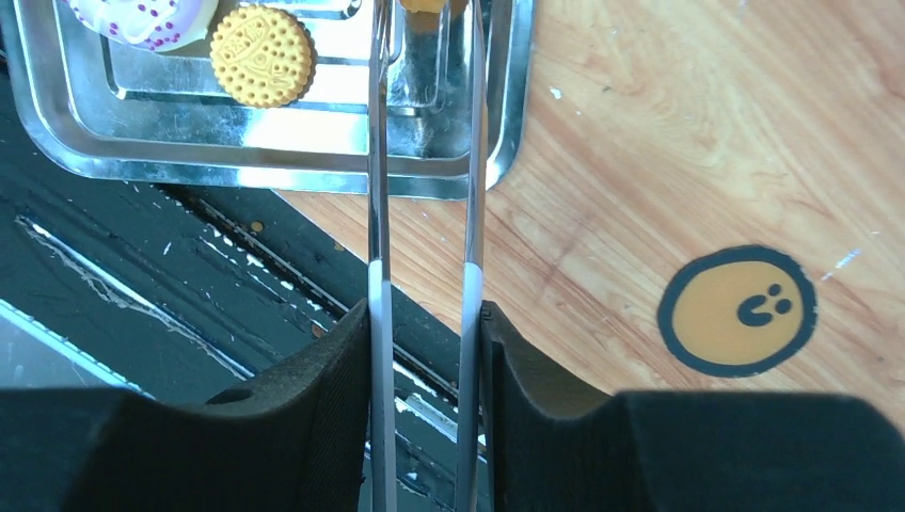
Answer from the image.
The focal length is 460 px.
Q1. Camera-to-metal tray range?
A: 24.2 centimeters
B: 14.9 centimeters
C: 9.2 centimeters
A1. A

